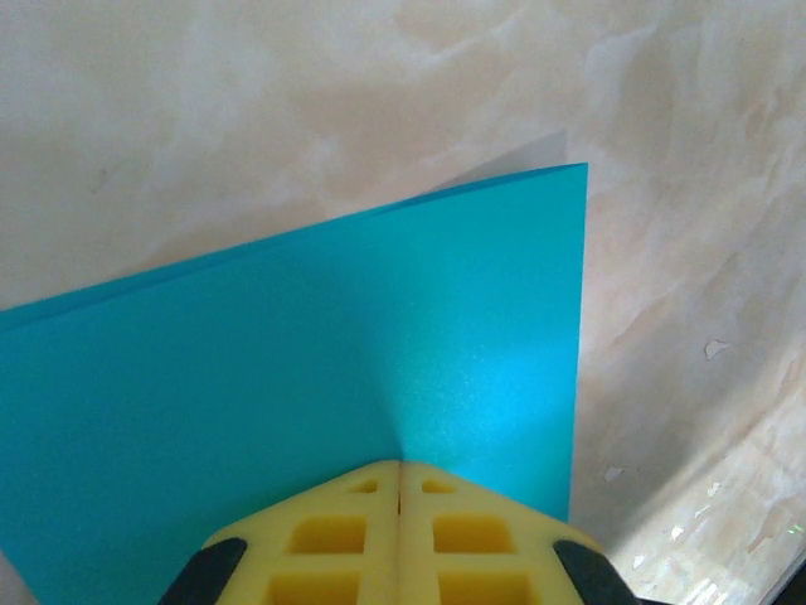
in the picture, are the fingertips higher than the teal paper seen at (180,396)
No.

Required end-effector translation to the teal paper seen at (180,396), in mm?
29 millimeters left / 32 millimeters up / 15 millimeters back.

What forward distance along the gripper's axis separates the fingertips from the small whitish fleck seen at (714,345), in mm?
About 64 millimeters.

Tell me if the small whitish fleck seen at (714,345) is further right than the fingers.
Yes.

